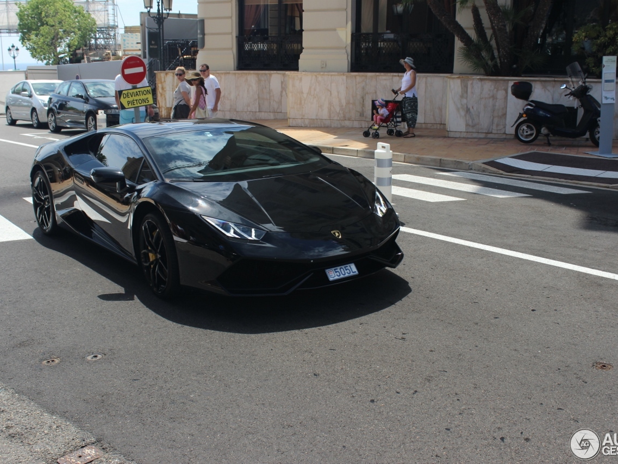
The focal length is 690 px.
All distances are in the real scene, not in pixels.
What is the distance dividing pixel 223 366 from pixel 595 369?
2.30 metres

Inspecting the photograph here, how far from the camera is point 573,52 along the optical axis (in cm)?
1782

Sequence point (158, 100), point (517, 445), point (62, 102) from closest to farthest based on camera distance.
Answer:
point (517, 445) < point (62, 102) < point (158, 100)

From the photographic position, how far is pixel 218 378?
417 centimetres

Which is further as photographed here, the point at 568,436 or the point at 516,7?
the point at 516,7

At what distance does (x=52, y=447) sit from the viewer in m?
3.43

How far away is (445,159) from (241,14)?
12764 mm

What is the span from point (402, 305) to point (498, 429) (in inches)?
74.6

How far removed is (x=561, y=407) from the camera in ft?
12.3

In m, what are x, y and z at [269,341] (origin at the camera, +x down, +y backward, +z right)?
(0.75, -4.72, -0.27)

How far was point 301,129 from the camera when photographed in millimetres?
19436

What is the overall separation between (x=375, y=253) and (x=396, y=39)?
1575 centimetres

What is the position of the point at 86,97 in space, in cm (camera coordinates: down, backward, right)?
(-386, -1957, -636)

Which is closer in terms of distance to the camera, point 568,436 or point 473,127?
point 568,436

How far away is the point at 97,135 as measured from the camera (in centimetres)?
698

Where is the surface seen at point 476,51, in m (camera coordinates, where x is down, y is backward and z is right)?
(-4.41, -16.86, 4.10)

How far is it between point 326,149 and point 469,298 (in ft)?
33.8

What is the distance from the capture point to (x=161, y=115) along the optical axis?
2544cm

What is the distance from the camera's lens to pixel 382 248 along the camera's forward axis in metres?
5.44

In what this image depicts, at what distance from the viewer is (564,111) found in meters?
14.3

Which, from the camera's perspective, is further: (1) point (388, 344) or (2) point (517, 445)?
(1) point (388, 344)

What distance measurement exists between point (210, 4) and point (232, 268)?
20.5 m

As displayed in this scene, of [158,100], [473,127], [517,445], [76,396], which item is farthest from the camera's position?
[158,100]
